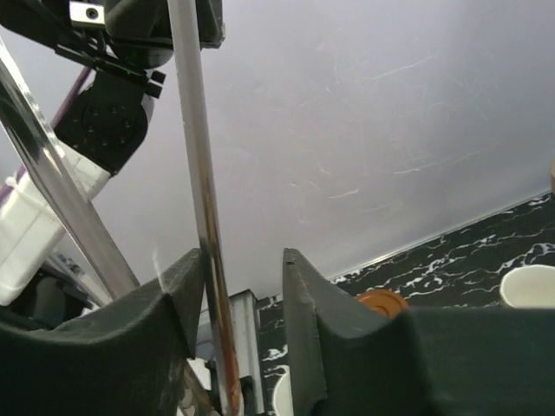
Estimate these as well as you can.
Distance, the spot at pixel (70, 45) to the spot at pixel (408, 115)?
A: 55.0 cm B: 26.5 cm C: 237.1 cm D: 114.2 cm
-> A: 55.0 cm
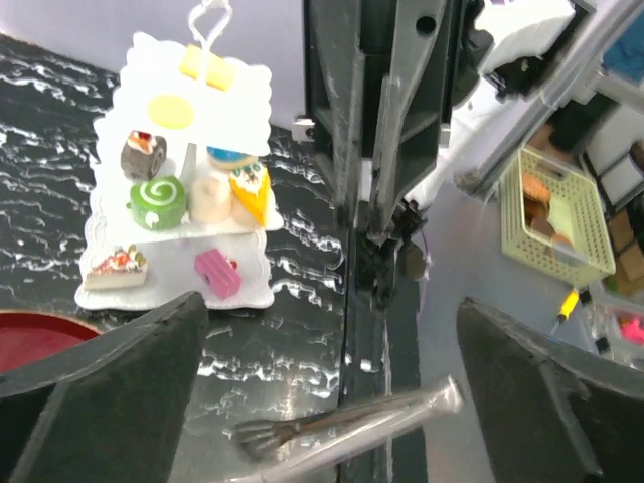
Distance, the spot at pixel (168, 406) to the spot at pixel (124, 416)?
A: 0.8 cm B: 1.4 cm C: 0.4 cm D: 2.4 cm
-> D: 2.4 cm
